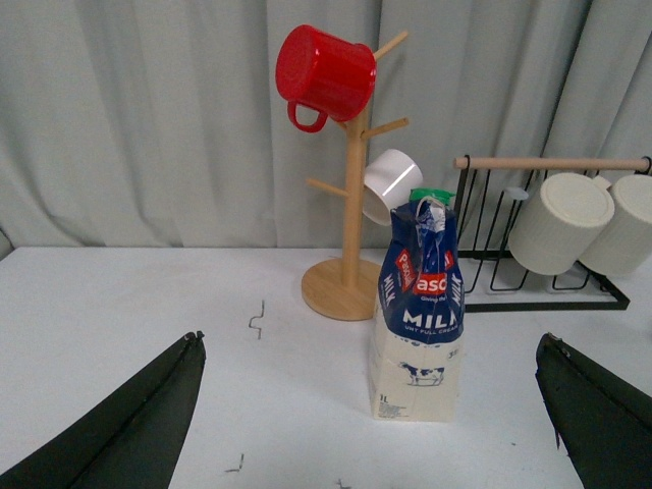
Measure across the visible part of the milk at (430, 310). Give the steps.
Real size ≈ 7.4 cm
Endpoints: (376, 306), (464, 313)
Size in the image = sqrt((464 - 376)^2 + (313 - 306)^2) = 88 px
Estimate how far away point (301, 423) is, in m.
0.370
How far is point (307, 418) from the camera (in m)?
0.375
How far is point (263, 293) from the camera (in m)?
0.531
